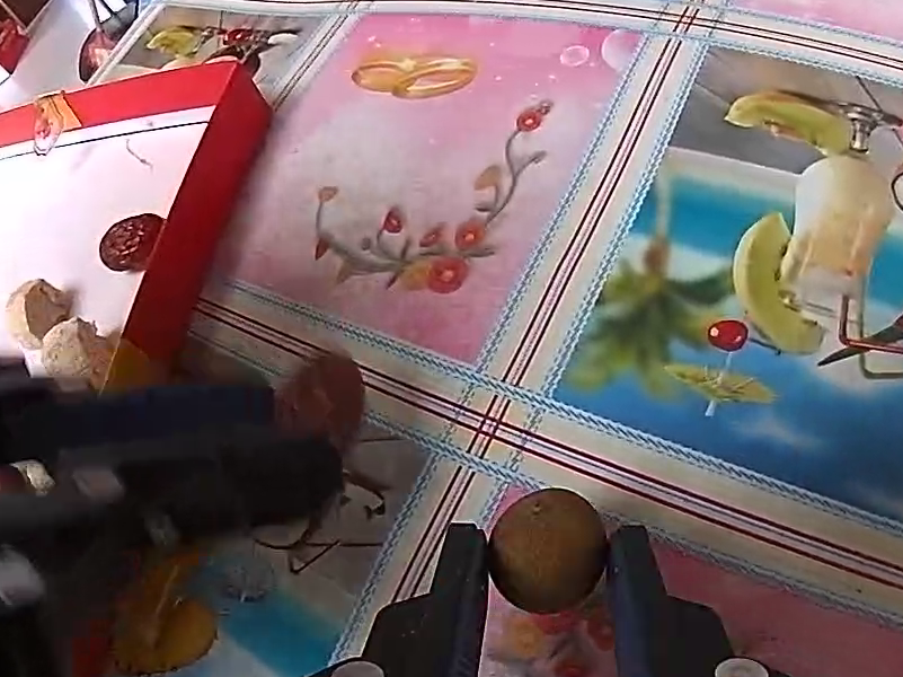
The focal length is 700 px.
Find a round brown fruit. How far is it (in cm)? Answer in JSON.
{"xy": [551, 535], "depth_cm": 11.5}
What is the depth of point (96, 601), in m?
0.076
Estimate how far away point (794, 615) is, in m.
0.135
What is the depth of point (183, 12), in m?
0.294
